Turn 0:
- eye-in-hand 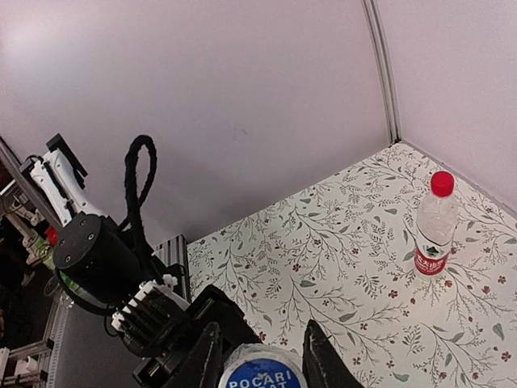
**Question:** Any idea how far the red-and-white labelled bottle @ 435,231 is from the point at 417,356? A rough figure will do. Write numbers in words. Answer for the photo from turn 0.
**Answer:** twenty centimetres

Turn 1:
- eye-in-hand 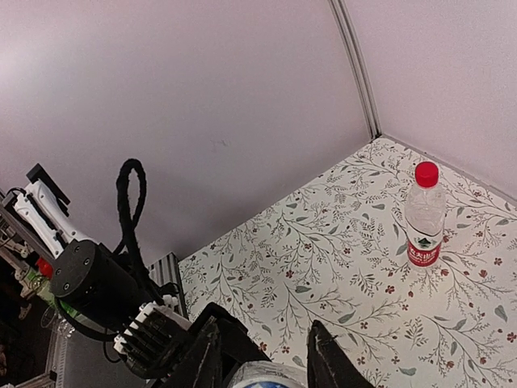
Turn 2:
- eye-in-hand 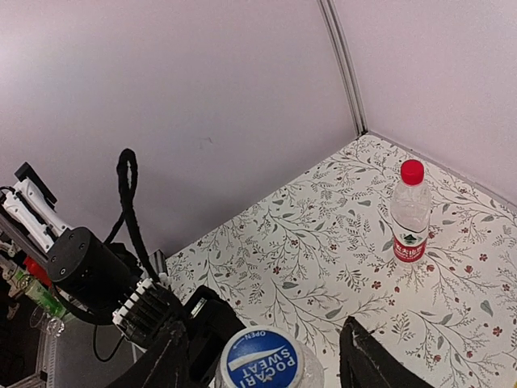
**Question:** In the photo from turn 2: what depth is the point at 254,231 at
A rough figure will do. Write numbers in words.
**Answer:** sixty-seven centimetres

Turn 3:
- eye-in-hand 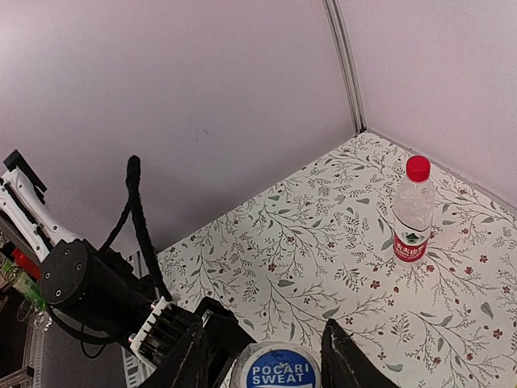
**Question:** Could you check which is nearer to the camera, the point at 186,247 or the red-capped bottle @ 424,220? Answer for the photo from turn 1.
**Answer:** the red-capped bottle @ 424,220

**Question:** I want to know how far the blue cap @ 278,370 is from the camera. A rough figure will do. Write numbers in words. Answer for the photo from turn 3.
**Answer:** eight centimetres

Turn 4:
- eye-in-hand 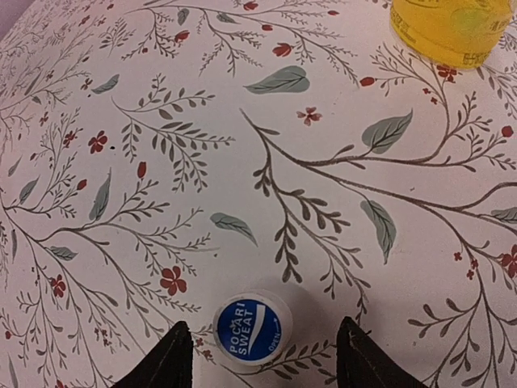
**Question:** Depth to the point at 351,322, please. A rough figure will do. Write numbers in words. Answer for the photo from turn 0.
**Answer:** forty-two centimetres

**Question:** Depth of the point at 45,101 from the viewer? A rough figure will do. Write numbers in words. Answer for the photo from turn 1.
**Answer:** forty-seven centimetres

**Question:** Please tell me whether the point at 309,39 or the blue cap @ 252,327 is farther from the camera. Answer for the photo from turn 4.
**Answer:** the point at 309,39

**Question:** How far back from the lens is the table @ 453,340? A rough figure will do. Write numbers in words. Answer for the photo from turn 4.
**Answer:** nine centimetres

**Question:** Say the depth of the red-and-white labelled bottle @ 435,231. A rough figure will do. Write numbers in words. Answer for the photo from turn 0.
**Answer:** thirty-three centimetres

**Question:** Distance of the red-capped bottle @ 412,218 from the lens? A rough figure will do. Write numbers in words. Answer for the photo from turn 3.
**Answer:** thirty-four centimetres

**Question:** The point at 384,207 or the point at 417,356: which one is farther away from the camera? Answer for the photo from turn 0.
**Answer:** the point at 384,207

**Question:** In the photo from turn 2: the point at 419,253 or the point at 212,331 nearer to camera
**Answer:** the point at 212,331

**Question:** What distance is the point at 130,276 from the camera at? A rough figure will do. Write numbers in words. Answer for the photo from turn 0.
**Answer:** twenty-one centimetres

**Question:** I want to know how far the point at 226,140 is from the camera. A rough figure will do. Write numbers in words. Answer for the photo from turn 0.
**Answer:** sixty-nine centimetres

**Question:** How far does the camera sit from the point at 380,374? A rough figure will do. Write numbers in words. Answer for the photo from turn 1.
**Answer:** thirty-two centimetres

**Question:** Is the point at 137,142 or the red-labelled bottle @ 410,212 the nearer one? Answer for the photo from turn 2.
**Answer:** the red-labelled bottle @ 410,212

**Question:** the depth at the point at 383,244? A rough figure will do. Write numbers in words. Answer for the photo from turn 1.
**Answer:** fifty centimetres

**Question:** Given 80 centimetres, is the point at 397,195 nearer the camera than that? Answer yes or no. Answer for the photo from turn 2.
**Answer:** yes

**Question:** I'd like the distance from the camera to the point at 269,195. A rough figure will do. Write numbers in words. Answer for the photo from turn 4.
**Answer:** twelve centimetres

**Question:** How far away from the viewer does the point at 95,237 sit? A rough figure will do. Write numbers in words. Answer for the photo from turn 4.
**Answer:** fourteen centimetres

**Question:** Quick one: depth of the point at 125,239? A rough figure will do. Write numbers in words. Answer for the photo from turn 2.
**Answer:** seventy-one centimetres

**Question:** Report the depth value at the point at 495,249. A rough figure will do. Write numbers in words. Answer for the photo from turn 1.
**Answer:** thirty-seven centimetres

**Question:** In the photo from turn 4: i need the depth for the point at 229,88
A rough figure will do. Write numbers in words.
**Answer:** fourteen centimetres

